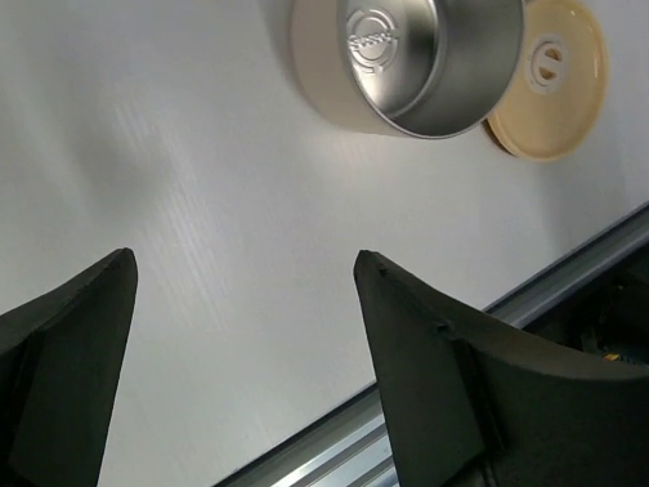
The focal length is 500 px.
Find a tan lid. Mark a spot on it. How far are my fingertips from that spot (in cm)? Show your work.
Where the fingertips would meet: at (249, 265), depth: about 14.9 cm
Tan lid: at (546, 112), depth: about 35.9 cm
Forward = object depth - fingertip depth = 35.9 - 14.9 = 21.0 cm
Right of the fingertips: about 21.2 cm
Down from the fingertips: about -8.3 cm
Distance = sqrt(forward^2 + right^2 + down^2) = sqrt(21.0^2 + 21.2^2 + (-8.3)^2) = 31.0 cm
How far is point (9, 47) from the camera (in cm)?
23.6
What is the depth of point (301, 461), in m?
0.34
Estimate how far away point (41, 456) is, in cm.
8.3
